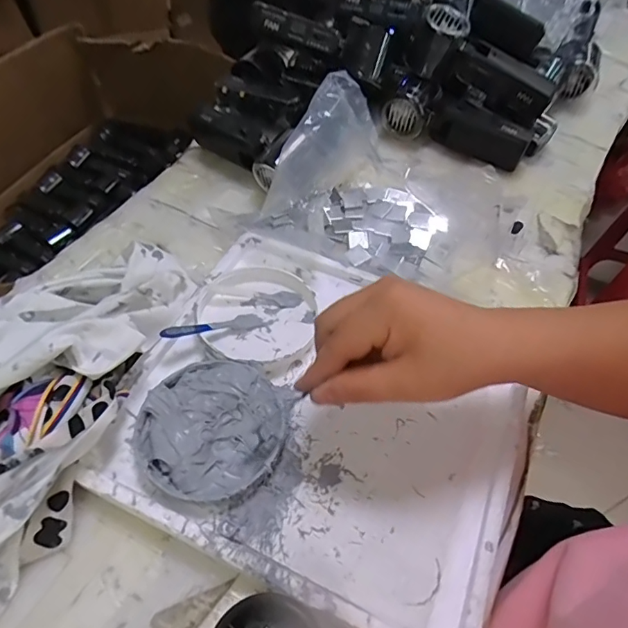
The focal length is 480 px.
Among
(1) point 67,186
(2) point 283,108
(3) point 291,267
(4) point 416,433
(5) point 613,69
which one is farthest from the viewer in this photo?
(1) point 67,186

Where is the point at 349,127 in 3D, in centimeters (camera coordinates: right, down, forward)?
(3.5, -18.2, 47.1)

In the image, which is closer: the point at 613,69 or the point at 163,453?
the point at 163,453

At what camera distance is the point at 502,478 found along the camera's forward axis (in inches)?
12.78

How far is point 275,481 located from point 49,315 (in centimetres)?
21.2

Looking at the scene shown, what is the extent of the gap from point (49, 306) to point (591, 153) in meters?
0.586

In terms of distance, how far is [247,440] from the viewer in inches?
13.09

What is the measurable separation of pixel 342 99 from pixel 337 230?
0.123 meters

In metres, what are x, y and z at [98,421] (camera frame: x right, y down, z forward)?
(-0.135, 0.068, 0.301)

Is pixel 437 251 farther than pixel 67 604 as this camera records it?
Yes

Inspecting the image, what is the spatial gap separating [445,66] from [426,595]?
0.507 m

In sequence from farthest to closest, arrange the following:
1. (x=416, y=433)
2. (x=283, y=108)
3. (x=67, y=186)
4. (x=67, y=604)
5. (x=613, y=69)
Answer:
1. (x=67, y=186)
2. (x=613, y=69)
3. (x=283, y=108)
4. (x=416, y=433)
5. (x=67, y=604)

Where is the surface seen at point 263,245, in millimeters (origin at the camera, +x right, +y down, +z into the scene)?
(-47, -64, 448)

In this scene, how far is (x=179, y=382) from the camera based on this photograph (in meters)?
0.344

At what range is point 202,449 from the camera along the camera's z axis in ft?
1.050

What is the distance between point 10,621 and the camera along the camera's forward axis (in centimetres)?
27.3

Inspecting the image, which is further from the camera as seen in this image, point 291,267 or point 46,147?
point 46,147

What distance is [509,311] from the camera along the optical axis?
11.66 inches

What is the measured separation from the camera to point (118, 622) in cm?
27.6

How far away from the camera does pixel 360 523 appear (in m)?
0.304

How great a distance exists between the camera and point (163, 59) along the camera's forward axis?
892 mm

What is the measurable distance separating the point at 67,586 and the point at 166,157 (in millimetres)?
936

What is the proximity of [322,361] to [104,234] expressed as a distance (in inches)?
12.08
